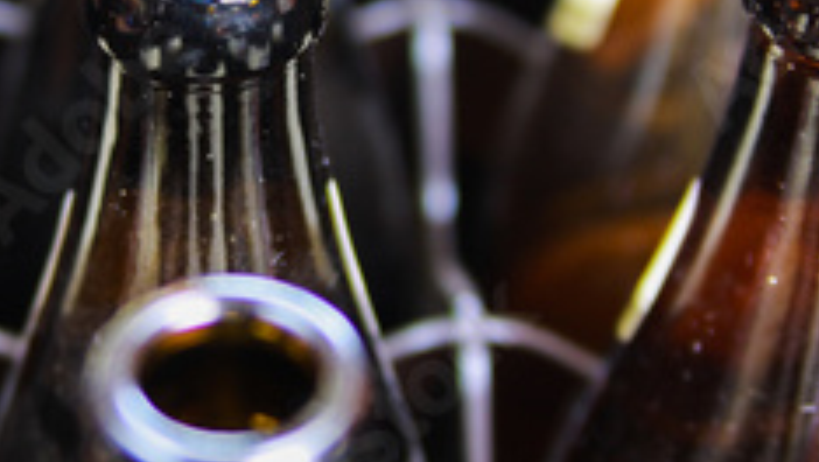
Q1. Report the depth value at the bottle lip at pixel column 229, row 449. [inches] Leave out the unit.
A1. 9.9

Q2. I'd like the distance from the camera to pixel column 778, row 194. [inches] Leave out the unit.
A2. 13.0

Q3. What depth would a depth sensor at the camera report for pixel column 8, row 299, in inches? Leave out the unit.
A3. 16.0

